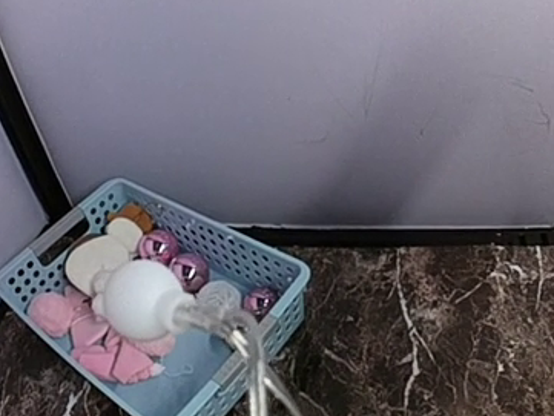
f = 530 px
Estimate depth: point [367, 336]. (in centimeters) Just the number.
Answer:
52.1
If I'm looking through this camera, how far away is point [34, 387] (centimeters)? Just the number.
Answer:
51.5
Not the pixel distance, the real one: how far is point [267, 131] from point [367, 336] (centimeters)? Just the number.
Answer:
26.2
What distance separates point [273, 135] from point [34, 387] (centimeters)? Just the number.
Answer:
40.1
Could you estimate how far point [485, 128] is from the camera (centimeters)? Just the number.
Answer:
56.2
